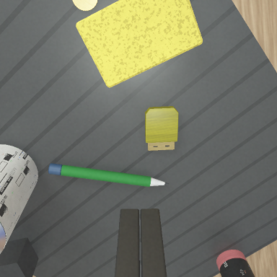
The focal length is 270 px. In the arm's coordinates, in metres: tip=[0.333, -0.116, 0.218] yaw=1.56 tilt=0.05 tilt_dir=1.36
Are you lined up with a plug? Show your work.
Plug: at (161, 128)
Spot straight below the gripper: (131, 123)
Gap right in the picture: about 0.034 m
Gap up in the picture: about -0.004 m
Picture right, in the arm's axes = (cos(yaw), sin(yaw)) = (cos(1.56), sin(1.56)) = (0.011, 1.000)
Picture up, in the arm's axes = (-sin(yaw), cos(yaw)) = (-1.000, 0.011)
Move = gap right * picture right + gap up * picture up = 0.034 * (0.011, 1.000) + (-0.004) * (-1.000, 0.011) = (0.004, 0.034) m
Target = tip + move = (0.333, -0.116) + (0.004, 0.034) = (0.337, -0.082) m
Distance to move = sqrt(0.004^2 + 0.034^2) = 0.034 m
Lined up (within 0.02 m)? 0.034 >= 0.02, so no
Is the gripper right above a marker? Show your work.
Marker: at (104, 175)
Spot straight below the gripper: (131, 123)
Gap right in the picture: about -0.034 m
Gap up in the picture: about -0.061 m
Picture right, in the arm's axes = (cos(yaw), sin(yaw)) = (cos(1.56), sin(1.56)) = (0.011, 1.000)
Picture up, in the arm's axes = (-sin(yaw), cos(yaw)) = (-1.000, 0.011)
Move = gap right * picture right + gap up * picture up = -0.034 * (0.011, 1.000) + (-0.061) * (-1.000, 0.011) = (0.061, -0.035) m
Target = tip + move = (0.333, -0.116) + (0.061, -0.035) = (0.394, -0.151) m
Distance to move = sqrt(0.061^2 + (-0.035)^2) = 0.070 m
Lined up (within 0.02 m)? 0.070 >= 0.02, so no
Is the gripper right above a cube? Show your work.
Cube: at (14, 260)
Spot straight below the gripper: (131, 123)
Gap right in the picture: about -0.153 m
Gap up in the picture: about -0.166 m
Picture right, in the arm's axes = (cos(yaw), sin(yaw)) = (cos(1.56), sin(1.56)) = (0.011, 1.000)
Picture up, in the arm's axes = (-sin(yaw), cos(yaw)) = (-1.000, 0.011)
Move = gap right * picture right + gap up * picture up = -0.153 * (0.011, 1.000) + (-0.166) * (-1.000, 0.011) = (0.164, -0.155) m
Target = tip + move = (0.333, -0.116) + (0.164, -0.155) = (0.497, -0.271) m
Distance to move = sqrt(0.164^2 + (-0.155)^2) = 0.226 m
Lined up (within 0.02 m)? 0.226 >= 0.02, so no
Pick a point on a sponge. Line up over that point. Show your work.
Sponge: at (138, 36)
Spot straight below the gripper: (131, 123)
Gap right in the picture: about 0.008 m
Gap up in the picture: about 0.096 m
Picture right, in the arm's axes = (cos(yaw), sin(yaw)) = (cos(1.56), sin(1.56)) = (0.011, 1.000)
Picture up, in the arm's axes = (-sin(yaw), cos(yaw)) = (-1.000, 0.011)
Move = gap right * picture right + gap up * picture up = 0.008 * (0.011, 1.000) + 0.096 * (-1.000, 0.011) = (-0.096, 0.009) m
Target = tip + move = (0.333, -0.116) + (-0.096, 0.009) = (0.237, -0.107) m
Distance to move = sqrt((-0.096)^2 + 0.009^2) = 0.096 m
Lined up before moving (within 0.02 m)? 0.096 >= 0.02, so no
